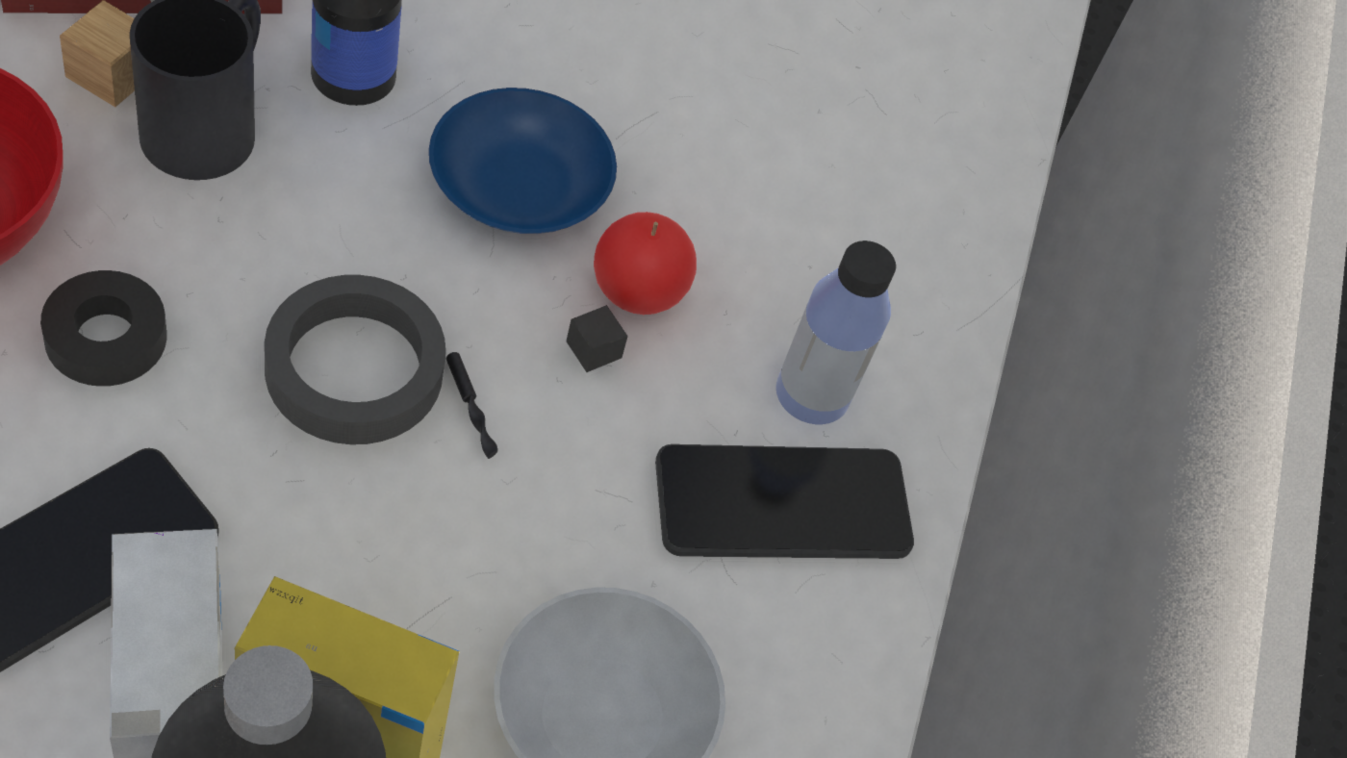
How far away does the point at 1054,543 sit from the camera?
127.1 centimetres

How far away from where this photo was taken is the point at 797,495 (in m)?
1.069

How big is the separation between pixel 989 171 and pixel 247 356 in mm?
516

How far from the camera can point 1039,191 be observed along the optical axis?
49.19 inches

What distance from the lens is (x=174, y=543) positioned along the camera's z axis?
2.982 ft

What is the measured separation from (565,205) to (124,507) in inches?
13.32

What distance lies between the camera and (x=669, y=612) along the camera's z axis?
984 mm

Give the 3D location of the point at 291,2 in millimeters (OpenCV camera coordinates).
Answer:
(-256, -252, 1225)

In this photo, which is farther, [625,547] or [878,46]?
[878,46]

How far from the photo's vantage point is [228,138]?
3.642 ft

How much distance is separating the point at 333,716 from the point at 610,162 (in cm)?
56.9

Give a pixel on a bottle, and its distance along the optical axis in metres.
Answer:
(837,335), 1.035 metres

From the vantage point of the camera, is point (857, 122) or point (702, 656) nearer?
point (702, 656)

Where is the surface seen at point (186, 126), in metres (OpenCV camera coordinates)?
(-0.290, -0.150, 1.088)

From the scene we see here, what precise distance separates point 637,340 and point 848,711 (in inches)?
10.39

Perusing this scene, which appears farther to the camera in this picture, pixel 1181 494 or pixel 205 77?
pixel 205 77

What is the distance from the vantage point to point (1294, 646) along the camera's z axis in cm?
78.9

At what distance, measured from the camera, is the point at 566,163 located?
1.183 metres
